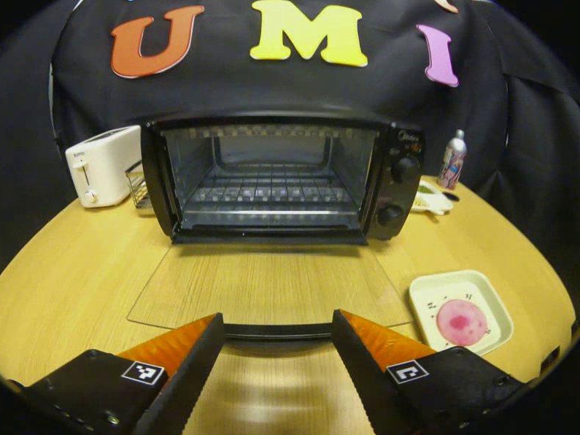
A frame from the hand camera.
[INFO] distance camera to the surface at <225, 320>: 8 inches
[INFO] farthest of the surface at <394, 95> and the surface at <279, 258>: the surface at <394, 95>
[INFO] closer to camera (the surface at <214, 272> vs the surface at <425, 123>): the surface at <214, 272>
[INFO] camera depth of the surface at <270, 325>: 7 inches
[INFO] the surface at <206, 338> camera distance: 4 inches
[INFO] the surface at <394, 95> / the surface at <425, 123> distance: 6 inches
